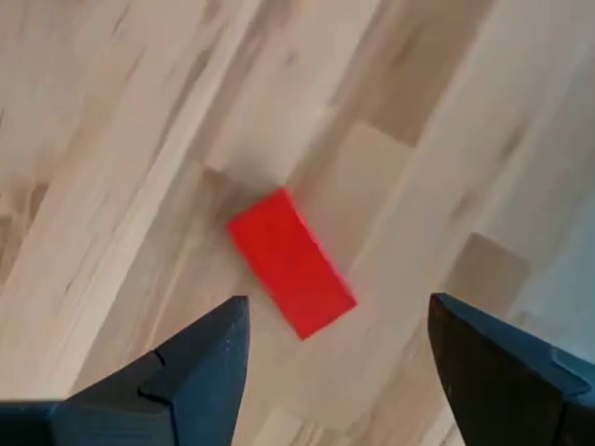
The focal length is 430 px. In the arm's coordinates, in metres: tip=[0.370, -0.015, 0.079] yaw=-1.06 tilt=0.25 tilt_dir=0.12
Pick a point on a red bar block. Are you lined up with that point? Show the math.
Red bar block: at (273, 238)
Spot straight below the gripper: (309, 259)
Error right in the picture ≈ -0.015 m
Error up in the picture ≈ 0.010 m
Picture right, in the arm's axes = (cos(yaw), sin(yaw)) = (cos(-1.06), sin(-1.06)) = (0.489, -0.872)
Picture up, in the arm's axes = (-sin(yaw), cos(yaw)) = (0.872, 0.489)
Move = error right * picture right + error up * picture up = -0.015 * (0.489, -0.872) + 0.010 * (0.872, 0.489) = (0.001, 0.018) m
New position = tip + move = (0.370, -0.015) + (0.001, 0.018) = (0.371, 0.003) m
Distance to move = sqrt(0.001^2 + 0.018^2) = 0.018 m
Lined up (within 0.02 m)? 0.018 < 0.02, so yes
